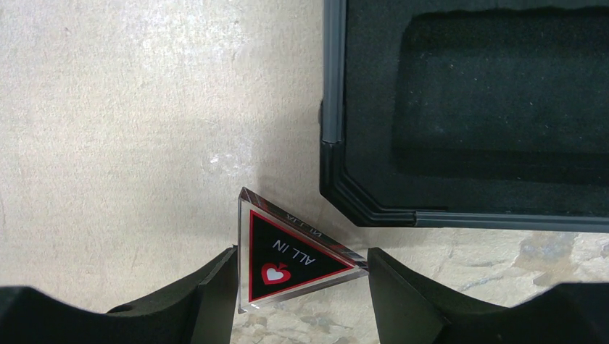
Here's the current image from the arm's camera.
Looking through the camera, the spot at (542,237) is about 15 centimetres away.
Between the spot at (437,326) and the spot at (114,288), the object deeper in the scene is the spot at (114,288).
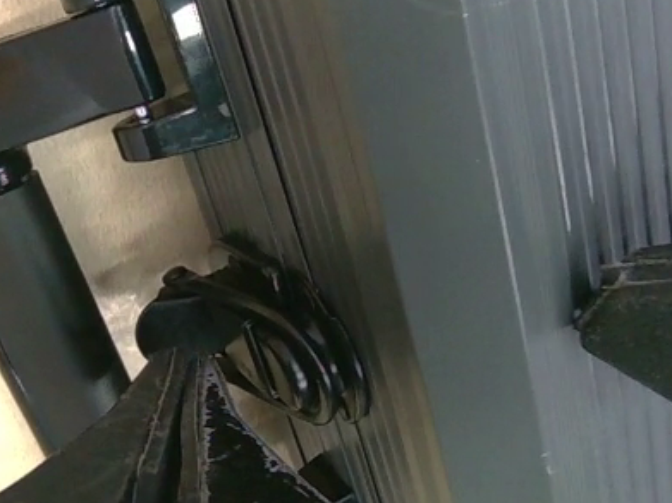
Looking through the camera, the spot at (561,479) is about 12 centimetres away.
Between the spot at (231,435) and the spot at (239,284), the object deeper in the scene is the spot at (239,284).
